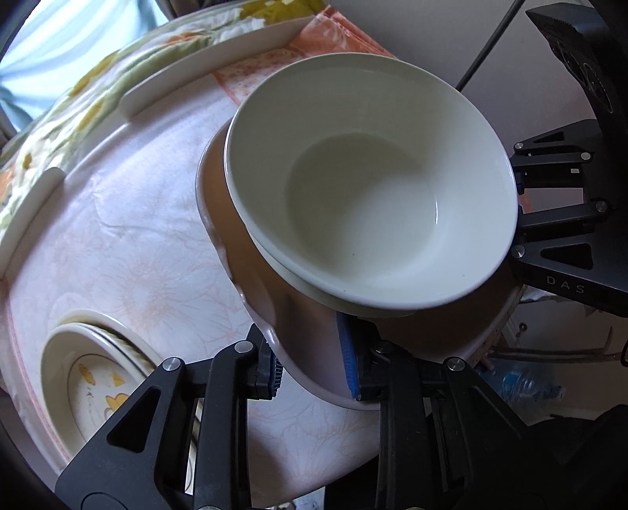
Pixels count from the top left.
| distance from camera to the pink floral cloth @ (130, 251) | 6.6 inches |
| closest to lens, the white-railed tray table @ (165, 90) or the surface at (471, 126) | the surface at (471, 126) |
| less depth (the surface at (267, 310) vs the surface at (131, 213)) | the surface at (267, 310) |
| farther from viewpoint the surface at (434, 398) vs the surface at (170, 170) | the surface at (170, 170) |
